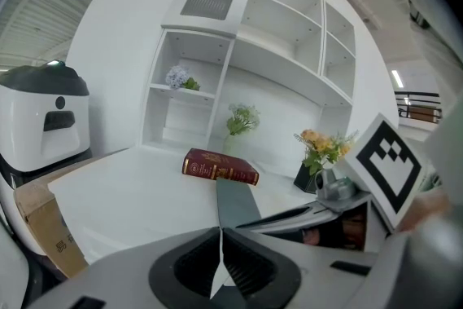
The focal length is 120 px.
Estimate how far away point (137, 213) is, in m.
0.169
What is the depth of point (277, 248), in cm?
6.3
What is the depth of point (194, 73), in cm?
58.0
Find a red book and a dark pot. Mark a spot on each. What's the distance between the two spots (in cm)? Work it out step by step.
Red book: pixel (200, 163), depth ≈ 33.0 cm
Dark pot: pixel (305, 180), depth ≈ 45.7 cm
Gap in the image plane ≈ 41.8 cm
Depth gap = 45.7 − 33.0 = 12.7 cm
Distance = √(gap in the image plane² + depth gap²) = √(41.8² + 12.7²) = 43.7 cm
